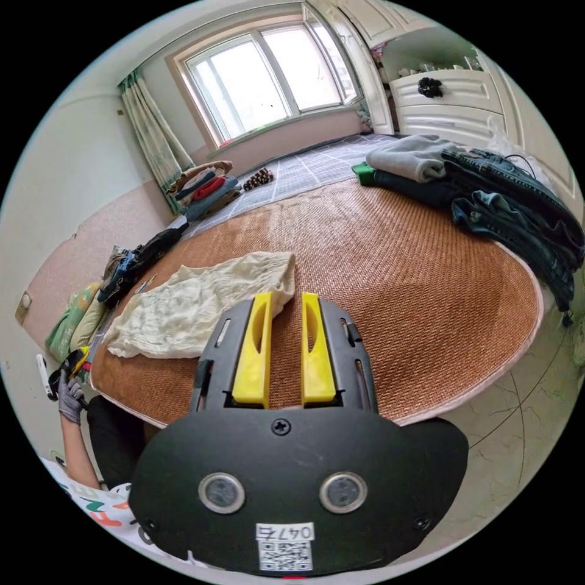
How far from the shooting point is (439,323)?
0.713 ft

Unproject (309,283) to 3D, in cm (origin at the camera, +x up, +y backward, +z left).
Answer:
(3.3, -36.5, -3.1)

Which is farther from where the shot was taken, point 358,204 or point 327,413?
point 358,204

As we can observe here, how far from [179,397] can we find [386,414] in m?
0.370

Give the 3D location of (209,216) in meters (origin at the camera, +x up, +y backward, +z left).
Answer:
(0.598, -1.087, 0.626)

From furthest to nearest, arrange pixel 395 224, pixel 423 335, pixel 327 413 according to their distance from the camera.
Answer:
1. pixel 395 224
2. pixel 423 335
3. pixel 327 413

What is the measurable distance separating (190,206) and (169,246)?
1.090ft

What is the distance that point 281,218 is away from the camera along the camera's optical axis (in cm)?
64.2

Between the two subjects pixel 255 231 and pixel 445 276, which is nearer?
pixel 445 276

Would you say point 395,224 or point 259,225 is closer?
point 395,224

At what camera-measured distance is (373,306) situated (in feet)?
0.912

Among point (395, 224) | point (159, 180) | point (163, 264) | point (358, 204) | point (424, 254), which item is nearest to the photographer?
point (424, 254)

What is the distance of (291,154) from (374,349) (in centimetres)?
301.1

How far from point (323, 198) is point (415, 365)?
2.267 ft

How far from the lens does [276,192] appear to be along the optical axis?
3.072 ft

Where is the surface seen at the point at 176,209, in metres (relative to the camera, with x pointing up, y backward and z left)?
(1.489, -2.266, 1.994)

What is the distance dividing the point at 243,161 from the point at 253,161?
17.2cm

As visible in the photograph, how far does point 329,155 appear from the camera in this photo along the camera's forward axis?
4.432 ft

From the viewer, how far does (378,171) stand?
0.505 m

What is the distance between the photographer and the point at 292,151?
7.186ft

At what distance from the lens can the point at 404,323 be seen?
0.241m

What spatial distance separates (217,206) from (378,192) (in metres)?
1.106

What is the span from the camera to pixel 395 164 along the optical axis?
398 mm
